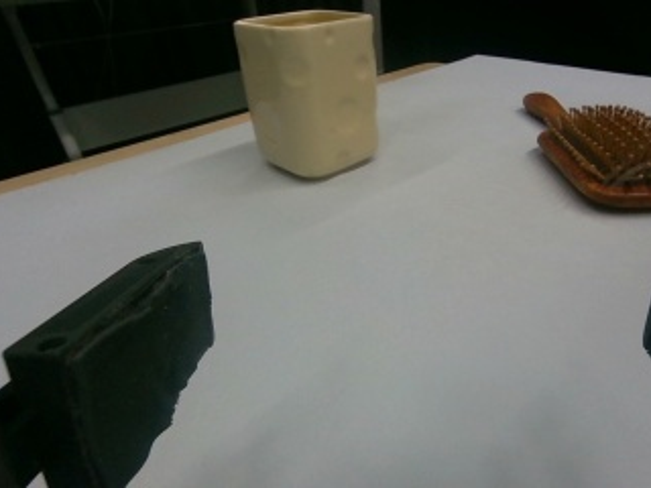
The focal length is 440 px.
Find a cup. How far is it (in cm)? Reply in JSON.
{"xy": [306, 47], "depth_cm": 29.0}
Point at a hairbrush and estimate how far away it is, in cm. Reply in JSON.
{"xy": [625, 159], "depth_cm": 29.3}
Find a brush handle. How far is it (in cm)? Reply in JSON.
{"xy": [544, 106], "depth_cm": 43.1}
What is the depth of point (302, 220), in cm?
30.0
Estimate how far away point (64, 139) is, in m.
1.429
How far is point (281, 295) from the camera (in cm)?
23.4
